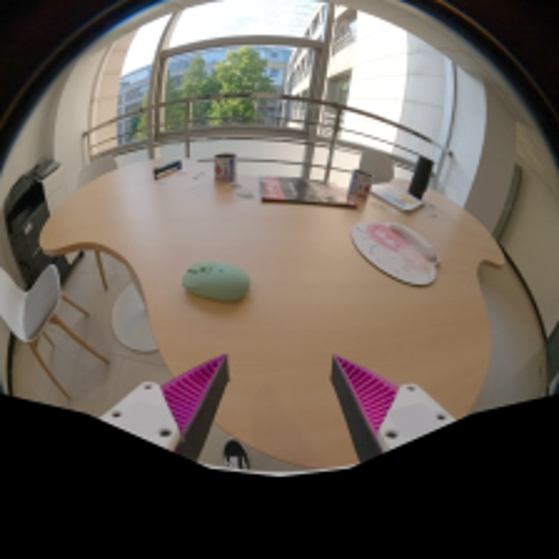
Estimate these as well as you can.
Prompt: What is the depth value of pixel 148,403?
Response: 8 centimetres

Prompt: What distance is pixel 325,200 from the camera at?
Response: 57 centimetres

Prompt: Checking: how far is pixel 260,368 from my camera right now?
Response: 24 centimetres

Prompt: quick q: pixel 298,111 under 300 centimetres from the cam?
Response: Yes

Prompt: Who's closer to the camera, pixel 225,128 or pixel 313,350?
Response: Pixel 313,350

